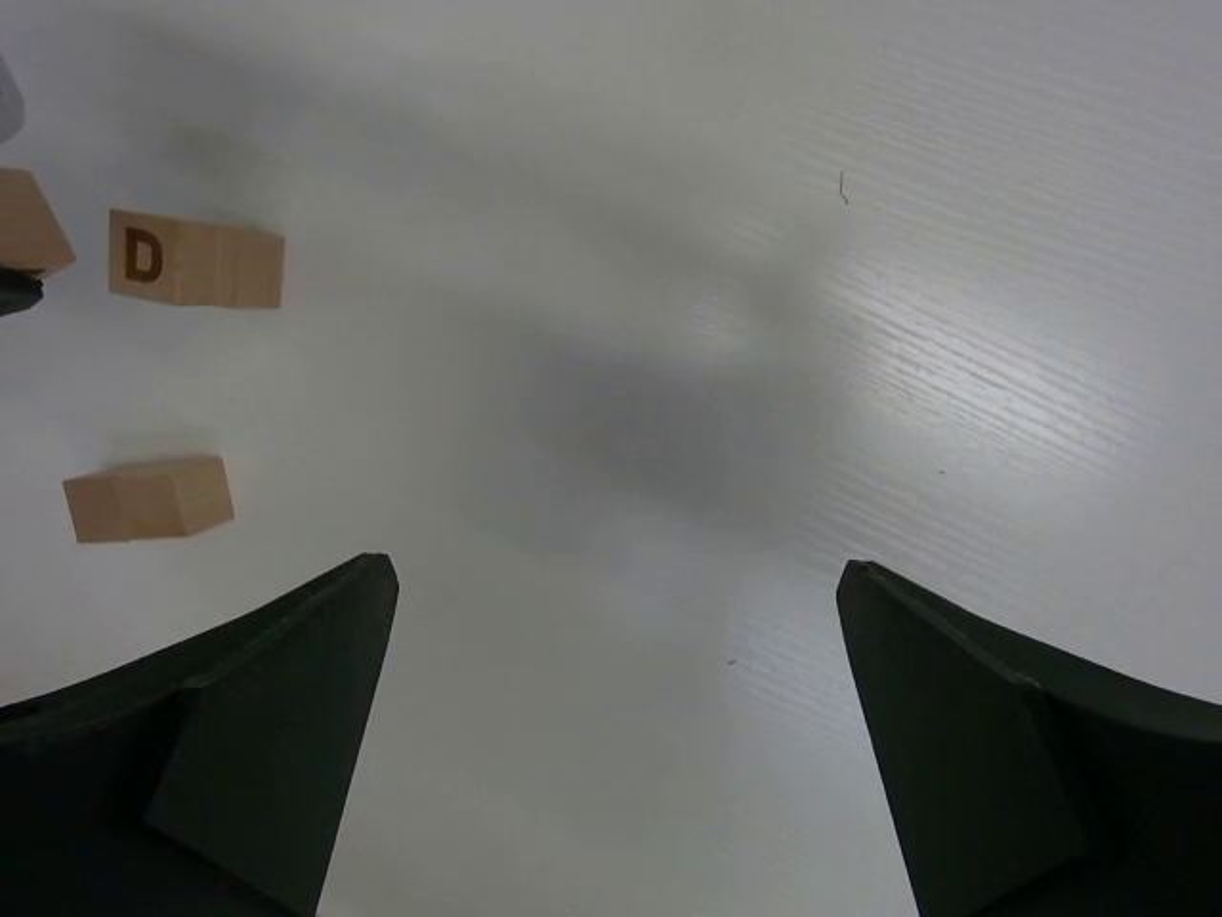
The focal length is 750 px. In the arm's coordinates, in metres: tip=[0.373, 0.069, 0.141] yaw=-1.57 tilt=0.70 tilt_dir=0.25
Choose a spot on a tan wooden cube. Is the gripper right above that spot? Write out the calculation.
Tan wooden cube: pixel (35, 249)
Spot straight below the gripper: (695, 451)
Offset right in the image: about -0.191 m
Offset up in the image: about 0.073 m
Image right, in the arm's axes = (cos(yaw), sin(yaw)) = (cos(-1.57), sin(-1.57)) = (0.001, -1.000)
Image up, in the arm's axes = (-sin(yaw), cos(yaw)) = (1.000, 0.001)
Move = offset right * image right + offset up * image up = -0.191 * (0.001, -1.000) + 0.073 * (1.000, 0.001) = (0.073, 0.191) m
Goal = tip + move = (0.373, 0.069) + (0.073, 0.191) = (0.446, 0.260) m
Distance to move = sqrt(0.073^2 + 0.191^2) = 0.204 m
Lined up (within 0.02 m)? 0.204 >= 0.02, so no
